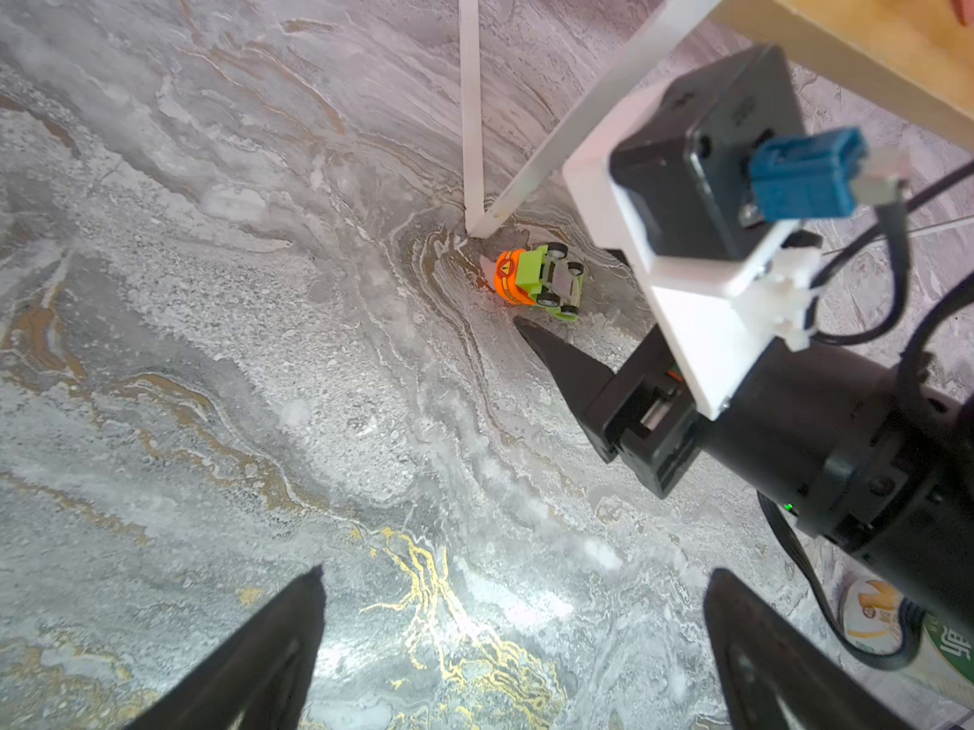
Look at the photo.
Is the gripper pointing at the truck at column 539, row 284 tightly enough, meaning within 4.5 centimeters? (yes/no)
Yes
Report fingertip-to-green-gold can at column 882, row 625 range. I need it in centimetres.
42.1 centimeters
How much distance separates the camera from the truck at column 539, row 284? I need it in centimetres.
21.5 centimeters
